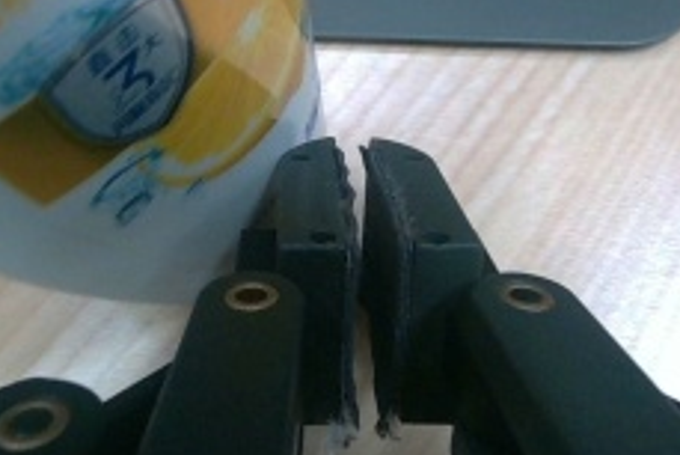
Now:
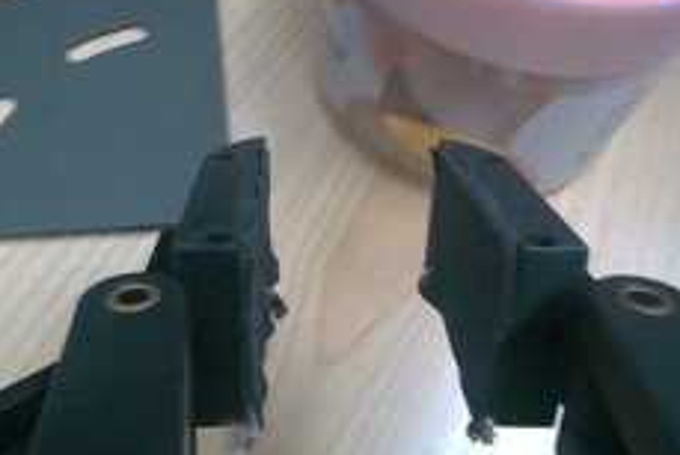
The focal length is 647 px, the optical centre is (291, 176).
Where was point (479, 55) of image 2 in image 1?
out of view
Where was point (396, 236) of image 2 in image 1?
out of view
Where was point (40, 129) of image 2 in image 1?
out of view
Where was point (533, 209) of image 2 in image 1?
on the gripper
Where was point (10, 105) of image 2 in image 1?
out of view
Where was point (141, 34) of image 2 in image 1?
out of view
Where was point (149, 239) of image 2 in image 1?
[584, 63]
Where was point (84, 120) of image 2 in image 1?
out of view
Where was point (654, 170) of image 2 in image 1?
out of view
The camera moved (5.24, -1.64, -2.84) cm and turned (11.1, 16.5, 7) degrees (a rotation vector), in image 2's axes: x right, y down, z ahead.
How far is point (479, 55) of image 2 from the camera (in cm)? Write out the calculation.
Same point in image 1: out of view, so can't triangulate
Estimated depth ≈ 13.4 cm
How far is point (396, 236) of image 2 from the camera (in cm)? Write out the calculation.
Same point in image 1: out of view, so can't triangulate
Estimated depth ≈ 16.8 cm
